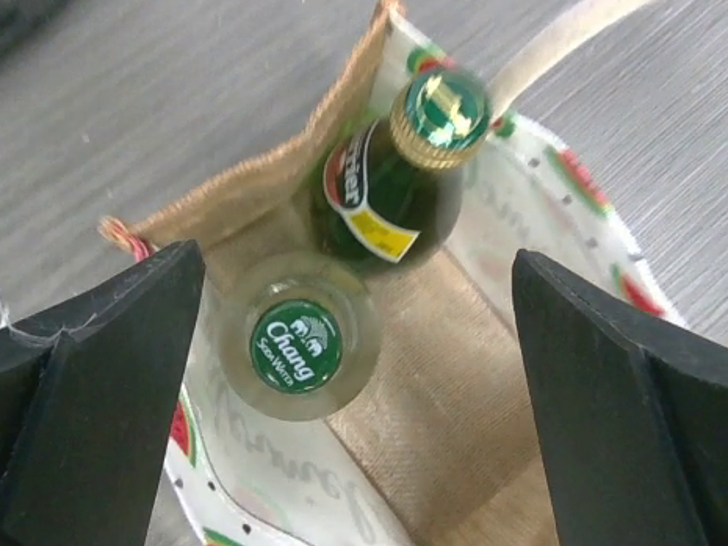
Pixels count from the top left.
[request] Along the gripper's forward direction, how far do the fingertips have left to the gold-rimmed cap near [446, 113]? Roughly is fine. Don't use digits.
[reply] four centimetres
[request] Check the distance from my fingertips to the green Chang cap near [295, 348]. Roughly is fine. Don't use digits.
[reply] four centimetres
